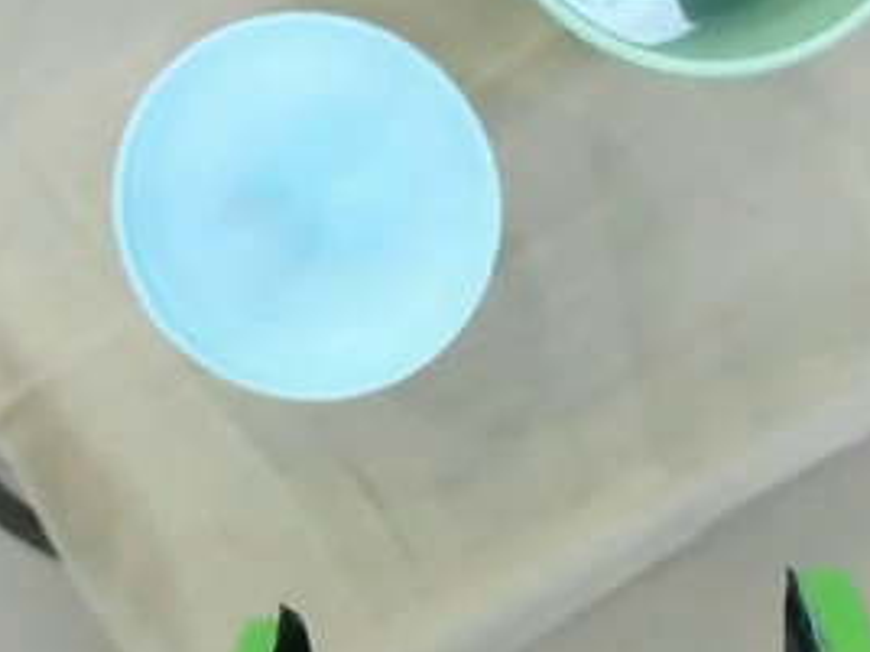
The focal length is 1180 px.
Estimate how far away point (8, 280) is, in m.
0.375
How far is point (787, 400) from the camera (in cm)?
39.2
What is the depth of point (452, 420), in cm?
38.3
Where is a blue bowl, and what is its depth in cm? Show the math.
Position in the image: (310, 202)
Edge pixels: (308, 14), (308, 400)
Span in the image = 400 - 14 = 386 px
Actual span ~ 11.2 cm
Distance from the camera = focal length * actual span / span in the image = 1180 * 11.2 / 386 = 34.2 cm
